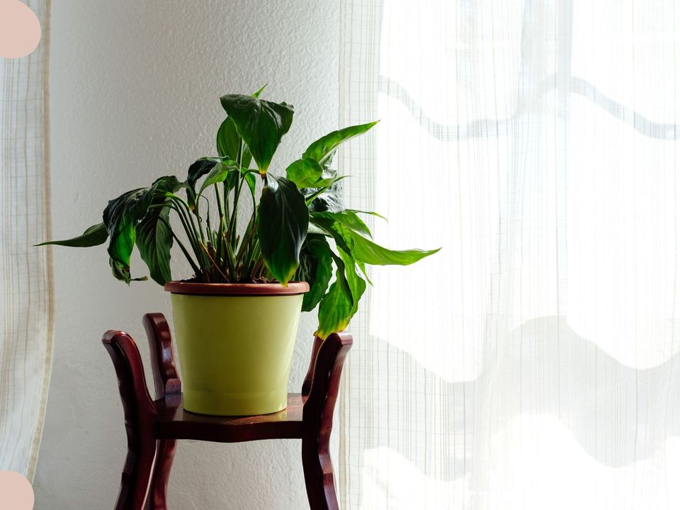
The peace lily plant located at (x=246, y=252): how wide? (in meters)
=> About 0.532 meters
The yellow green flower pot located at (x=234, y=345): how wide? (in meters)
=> About 0.180 meters
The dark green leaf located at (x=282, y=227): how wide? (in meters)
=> About 0.059 meters
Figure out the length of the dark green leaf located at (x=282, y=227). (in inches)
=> About 5.2 inches
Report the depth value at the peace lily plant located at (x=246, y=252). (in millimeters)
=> About 1171 millimeters
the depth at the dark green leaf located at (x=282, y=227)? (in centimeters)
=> About 98.8 centimeters
